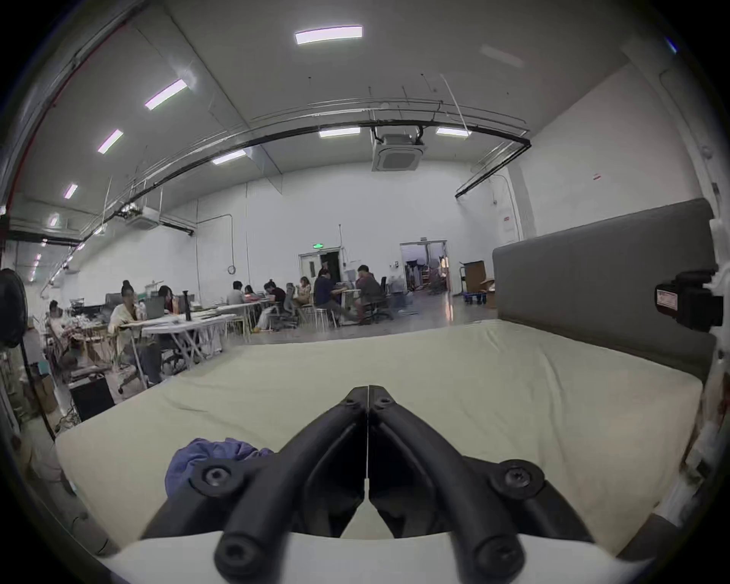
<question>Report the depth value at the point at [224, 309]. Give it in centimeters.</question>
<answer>Roughly 208.1 cm.</answer>
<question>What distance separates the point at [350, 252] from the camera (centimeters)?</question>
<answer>Roughly 718.3 cm.</answer>
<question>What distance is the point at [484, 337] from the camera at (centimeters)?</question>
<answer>Roughly 103.8 cm.</answer>
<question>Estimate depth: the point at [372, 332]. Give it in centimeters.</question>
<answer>Roughly 381.0 cm.</answer>
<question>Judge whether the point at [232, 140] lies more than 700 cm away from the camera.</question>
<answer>No.</answer>
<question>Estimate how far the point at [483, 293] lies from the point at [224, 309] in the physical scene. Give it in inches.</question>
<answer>Roughly 217.4 in.</answer>
